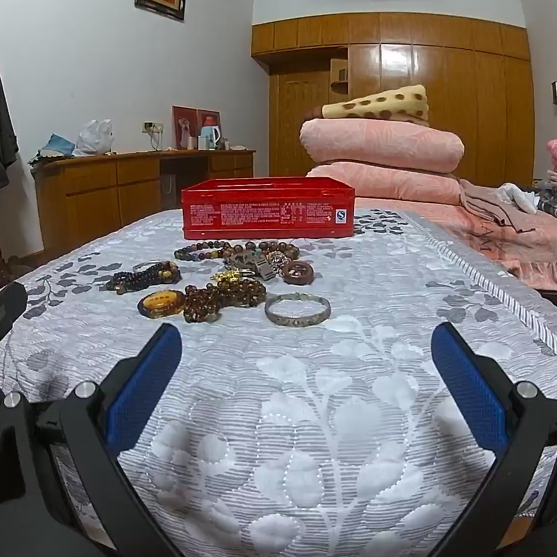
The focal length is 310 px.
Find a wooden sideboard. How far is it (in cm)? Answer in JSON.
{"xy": [86, 198], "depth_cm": 135.5}
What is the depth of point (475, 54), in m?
2.67
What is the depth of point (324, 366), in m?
0.15
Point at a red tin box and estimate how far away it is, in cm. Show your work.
Pixel: (268, 207)
Edge pixels: (183, 209), (353, 206)
Size in pixels = sqrt((353 - 183)**2 + (209 - 206)**2) = 170 px
True size ~ 23.6 cm
Distance = focal length * true size / size in pixels = 310 * 23.6 / 170 = 43.0 cm
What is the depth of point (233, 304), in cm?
23.0
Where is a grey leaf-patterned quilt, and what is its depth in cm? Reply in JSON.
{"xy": [323, 442], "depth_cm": 10.9}
